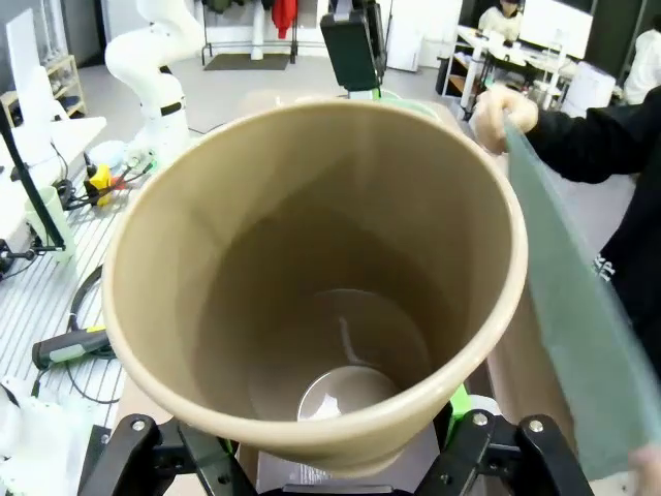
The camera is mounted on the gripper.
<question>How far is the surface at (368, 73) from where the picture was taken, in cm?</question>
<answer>22 centimetres.</answer>
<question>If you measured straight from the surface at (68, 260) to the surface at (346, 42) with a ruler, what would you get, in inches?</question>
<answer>31 inches.</answer>
